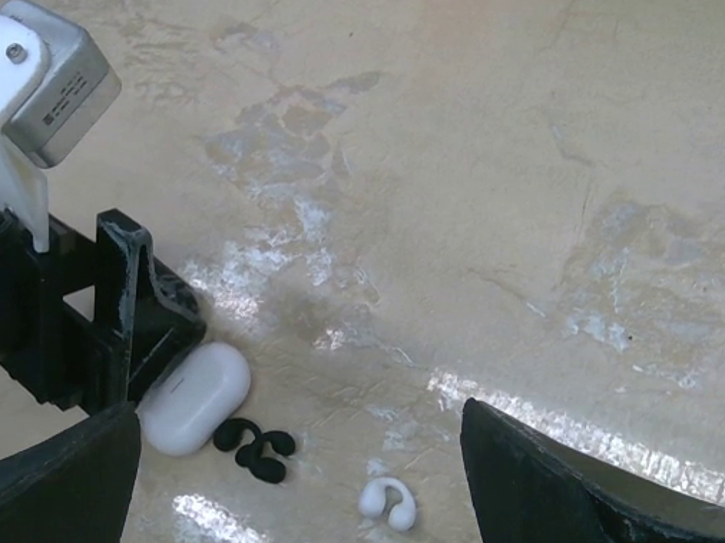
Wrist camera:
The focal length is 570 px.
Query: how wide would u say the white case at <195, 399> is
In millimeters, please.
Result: approx. 38 millimeters
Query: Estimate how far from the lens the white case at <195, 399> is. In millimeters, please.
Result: approx. 290 millimeters
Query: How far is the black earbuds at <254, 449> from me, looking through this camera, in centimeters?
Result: approx. 29.0 centimeters
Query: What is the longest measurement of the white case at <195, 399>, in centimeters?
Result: approx. 6.6 centimeters
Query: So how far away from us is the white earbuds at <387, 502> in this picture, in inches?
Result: approx. 10.8 inches
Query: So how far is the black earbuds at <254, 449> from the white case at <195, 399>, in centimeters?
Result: approx. 4.0 centimeters
